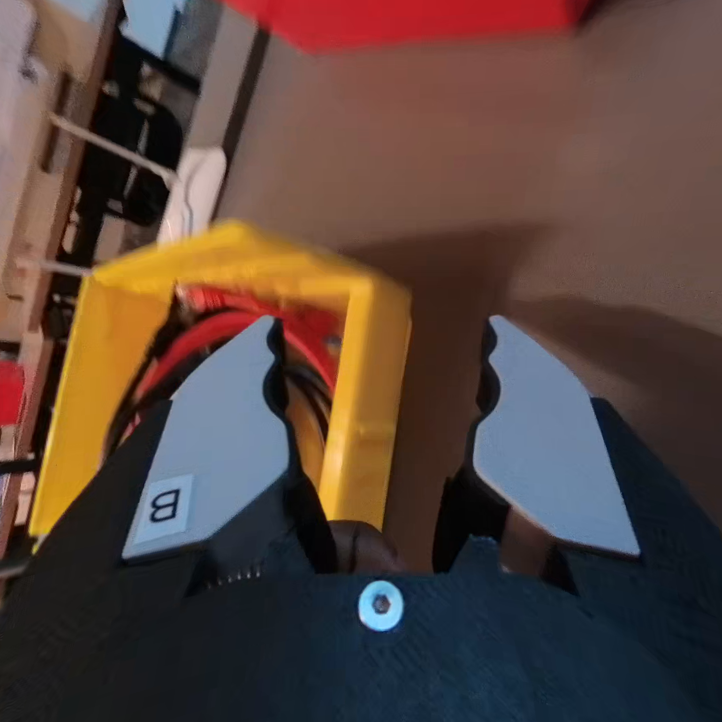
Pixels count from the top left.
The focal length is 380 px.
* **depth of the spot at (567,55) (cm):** 16
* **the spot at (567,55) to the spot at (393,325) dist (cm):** 14
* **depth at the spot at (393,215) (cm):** 22
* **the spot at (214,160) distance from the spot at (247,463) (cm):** 47
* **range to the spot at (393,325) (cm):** 17
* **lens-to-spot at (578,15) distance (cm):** 15
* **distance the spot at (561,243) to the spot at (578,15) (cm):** 10
